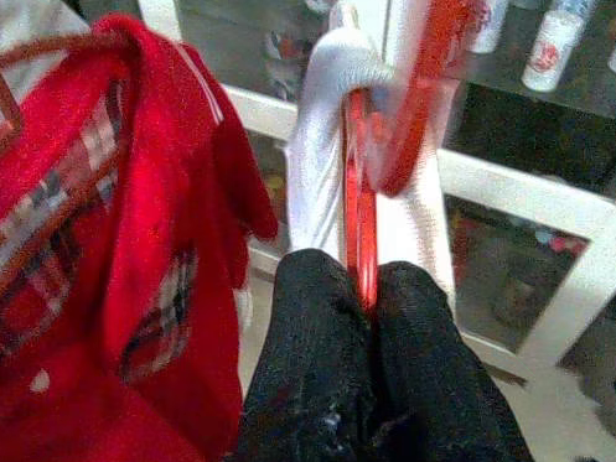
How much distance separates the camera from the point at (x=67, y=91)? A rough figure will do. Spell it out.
Twenty-six centimetres.
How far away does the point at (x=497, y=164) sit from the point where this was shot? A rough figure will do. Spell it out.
Sixty-seven centimetres.
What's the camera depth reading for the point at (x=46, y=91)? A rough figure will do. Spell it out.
Twenty-six centimetres.
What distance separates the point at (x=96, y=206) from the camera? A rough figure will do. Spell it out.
Twenty-nine centimetres.
